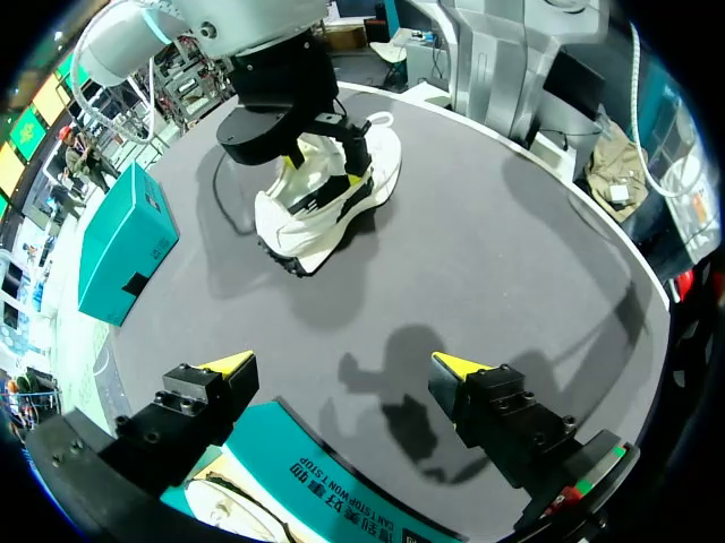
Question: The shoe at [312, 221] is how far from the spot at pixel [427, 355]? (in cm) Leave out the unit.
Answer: 21.4

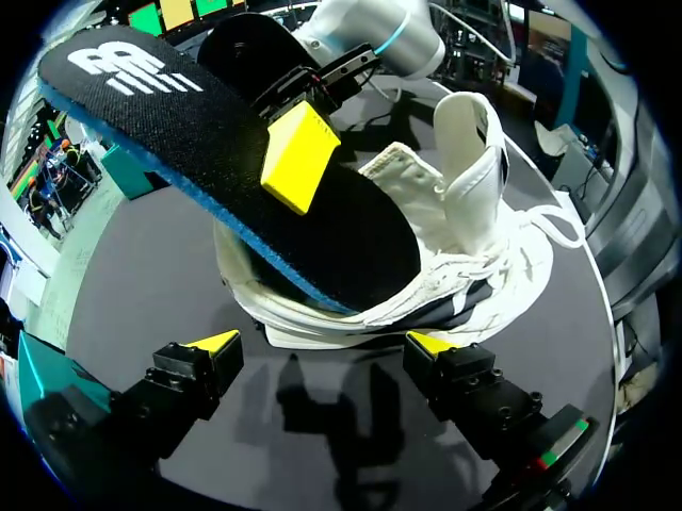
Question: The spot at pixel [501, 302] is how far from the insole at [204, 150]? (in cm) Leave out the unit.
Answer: 18.8

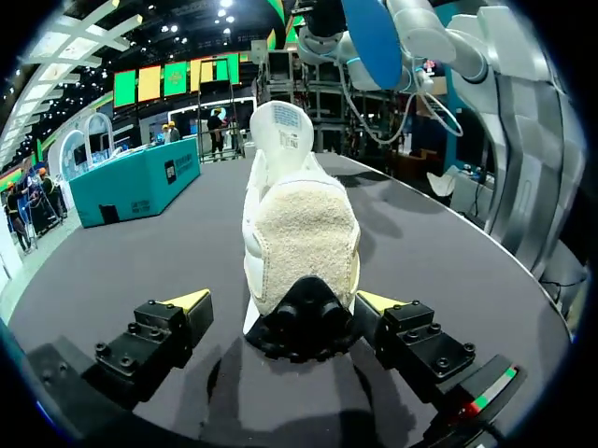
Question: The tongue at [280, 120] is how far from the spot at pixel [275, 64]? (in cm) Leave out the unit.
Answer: 227.6

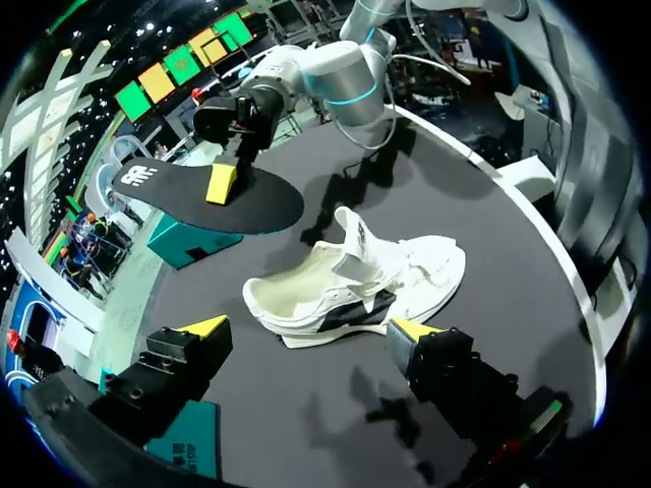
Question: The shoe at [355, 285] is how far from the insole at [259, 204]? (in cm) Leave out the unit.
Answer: 12.5

